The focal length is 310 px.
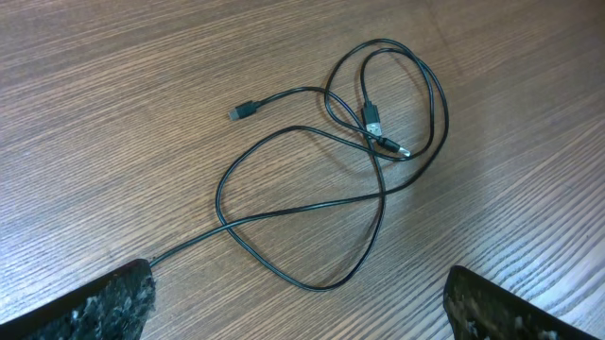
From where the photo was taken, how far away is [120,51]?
249mm

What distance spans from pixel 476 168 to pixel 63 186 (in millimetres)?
364

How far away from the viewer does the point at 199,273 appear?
22.9 cm

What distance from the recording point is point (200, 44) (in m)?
0.27

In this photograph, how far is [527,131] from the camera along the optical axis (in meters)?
0.34

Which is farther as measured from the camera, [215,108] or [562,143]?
[562,143]

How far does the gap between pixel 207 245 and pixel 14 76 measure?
190mm

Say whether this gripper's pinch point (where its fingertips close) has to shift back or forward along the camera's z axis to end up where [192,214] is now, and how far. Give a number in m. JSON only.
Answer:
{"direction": "forward", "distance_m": 0.141}

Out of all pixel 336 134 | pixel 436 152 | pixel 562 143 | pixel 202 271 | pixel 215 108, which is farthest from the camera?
pixel 562 143

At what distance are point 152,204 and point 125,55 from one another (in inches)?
4.95

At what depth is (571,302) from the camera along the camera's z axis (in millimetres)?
310

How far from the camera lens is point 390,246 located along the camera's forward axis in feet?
0.89

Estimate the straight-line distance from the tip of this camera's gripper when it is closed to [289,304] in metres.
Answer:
0.16

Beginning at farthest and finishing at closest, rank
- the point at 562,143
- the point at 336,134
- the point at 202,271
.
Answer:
the point at 562,143, the point at 336,134, the point at 202,271

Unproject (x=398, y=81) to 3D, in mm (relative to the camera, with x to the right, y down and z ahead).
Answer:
(97, -91, 311)

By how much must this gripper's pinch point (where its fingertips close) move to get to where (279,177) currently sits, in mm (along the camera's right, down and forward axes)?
(-19, -28, 165)

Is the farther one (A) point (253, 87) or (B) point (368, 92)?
(B) point (368, 92)

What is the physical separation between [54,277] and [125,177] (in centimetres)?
8.0

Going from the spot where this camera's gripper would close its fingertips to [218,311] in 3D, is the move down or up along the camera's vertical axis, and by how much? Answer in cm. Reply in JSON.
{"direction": "down", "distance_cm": 7.1}

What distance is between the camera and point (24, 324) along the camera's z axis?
0.06m

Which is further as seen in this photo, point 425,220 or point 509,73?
point 509,73

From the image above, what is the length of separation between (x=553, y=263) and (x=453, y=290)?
1.032ft

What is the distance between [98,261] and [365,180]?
218mm

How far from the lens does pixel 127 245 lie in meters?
0.22

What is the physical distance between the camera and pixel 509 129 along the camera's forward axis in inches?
13.23

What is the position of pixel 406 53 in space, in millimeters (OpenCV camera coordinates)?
(109, -123, 320)

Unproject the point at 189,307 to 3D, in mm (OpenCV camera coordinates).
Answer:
(-83, 100, 223)
